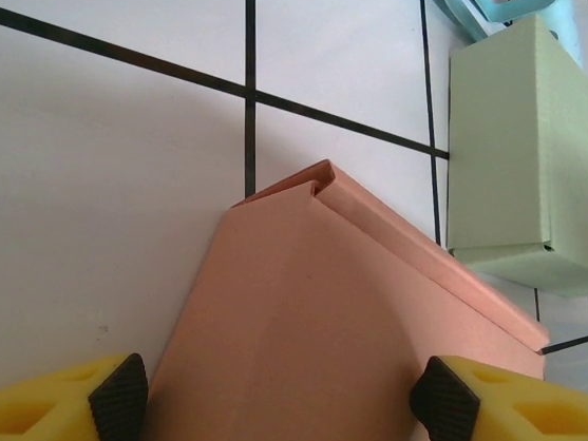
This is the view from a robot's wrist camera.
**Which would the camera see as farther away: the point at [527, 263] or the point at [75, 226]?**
The point at [527, 263] is deeper.

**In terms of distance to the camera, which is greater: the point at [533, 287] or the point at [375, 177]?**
The more distant is the point at [533, 287].

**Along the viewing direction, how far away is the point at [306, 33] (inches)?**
5.8 in, roughly.

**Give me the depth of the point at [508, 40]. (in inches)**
Its depth is about 7.4 in.

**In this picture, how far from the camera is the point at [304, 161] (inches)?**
Around 5.5 in.

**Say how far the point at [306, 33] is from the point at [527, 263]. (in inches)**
Around 5.1 in.

